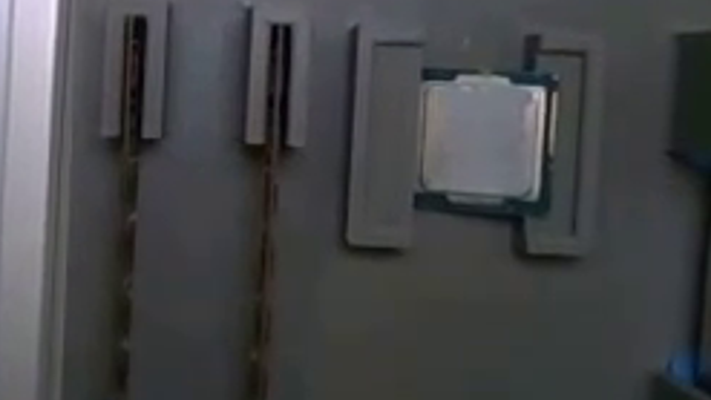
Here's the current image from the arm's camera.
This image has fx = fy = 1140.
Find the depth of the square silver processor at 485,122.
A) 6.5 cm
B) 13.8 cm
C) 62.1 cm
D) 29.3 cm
D) 29.3 cm
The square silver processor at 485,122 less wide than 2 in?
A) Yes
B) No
A) Yes
